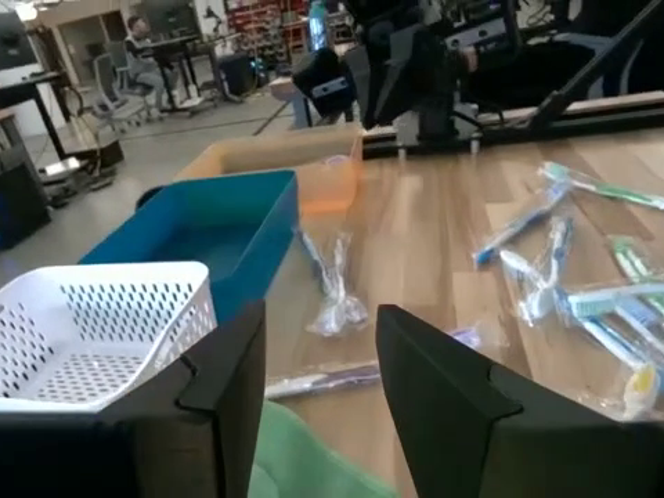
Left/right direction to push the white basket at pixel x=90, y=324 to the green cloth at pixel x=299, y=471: right.
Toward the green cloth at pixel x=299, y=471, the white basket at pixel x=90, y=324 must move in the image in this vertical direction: down.
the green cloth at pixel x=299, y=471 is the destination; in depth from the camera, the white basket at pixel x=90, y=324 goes closer
